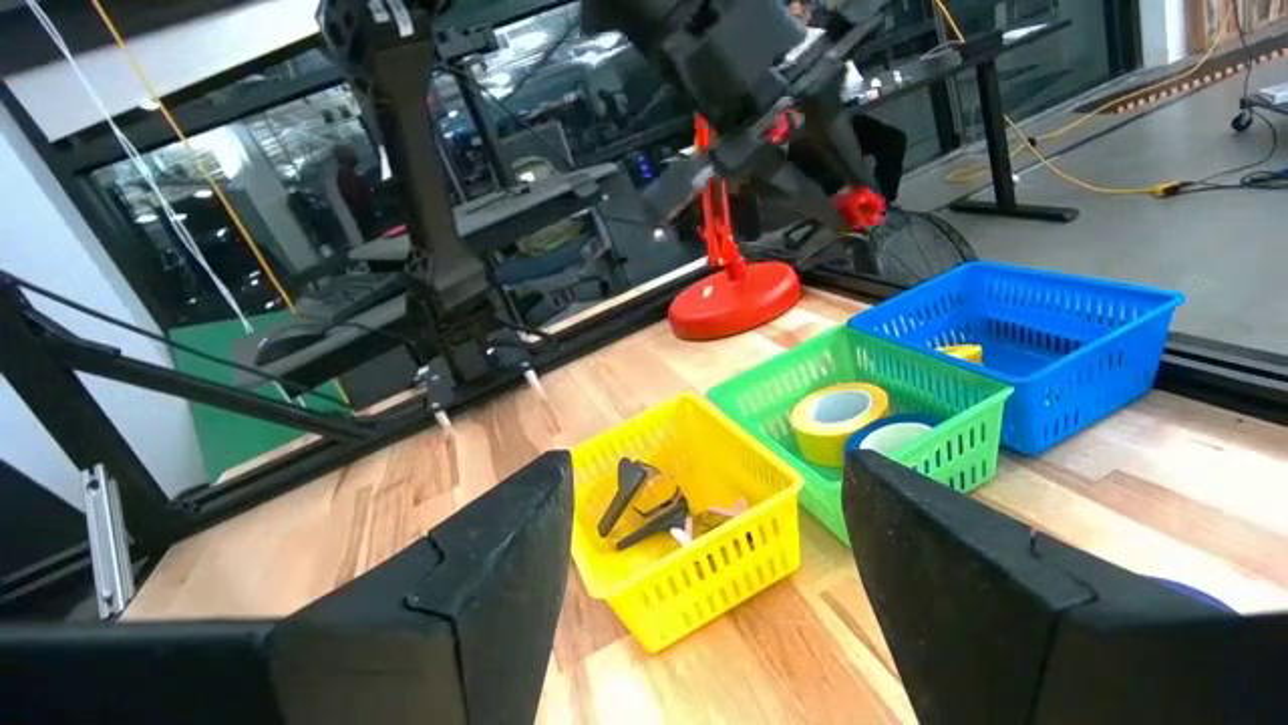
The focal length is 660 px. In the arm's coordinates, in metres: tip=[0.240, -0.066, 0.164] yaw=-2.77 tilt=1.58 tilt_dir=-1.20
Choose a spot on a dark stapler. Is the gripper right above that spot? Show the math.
Dark stapler: at (667, 518)
Where the gripper would land: below the image
Gap right in the image: about -0.063 m
Gap up in the image: about 0.247 m
Image right, in the arm's axes = (cos(yaw), sin(yaw)) = (cos(-2.77), sin(-2.77)) = (-0.932, -0.363)
Image up, in the arm's axes = (-sin(yaw), cos(yaw)) = (0.363, -0.932)
Move = gap right * image right + gap up * image up = -0.063 * (-0.932, -0.363) + 0.247 * (0.363, -0.932) = (0.148, -0.207) m
Goal = tip + move = (0.240, -0.066) + (0.148, -0.207) = (0.388, -0.273) m
Distance to move = sqrt(0.148^2 + (-0.207)^2) = 0.254 m
Lined up (within 0.02 m)? 0.254 >= 0.02, so no
